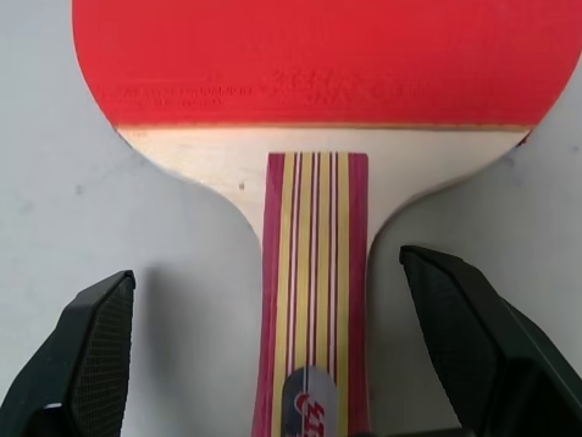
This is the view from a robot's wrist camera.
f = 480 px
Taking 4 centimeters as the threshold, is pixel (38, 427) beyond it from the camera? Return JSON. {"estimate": true}
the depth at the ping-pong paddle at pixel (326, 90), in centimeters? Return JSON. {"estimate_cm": 15.3}
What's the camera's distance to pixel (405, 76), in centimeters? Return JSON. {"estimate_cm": 15.3}
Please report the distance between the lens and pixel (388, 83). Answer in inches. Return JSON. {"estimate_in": 6.0}
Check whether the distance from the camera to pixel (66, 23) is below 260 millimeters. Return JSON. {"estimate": true}
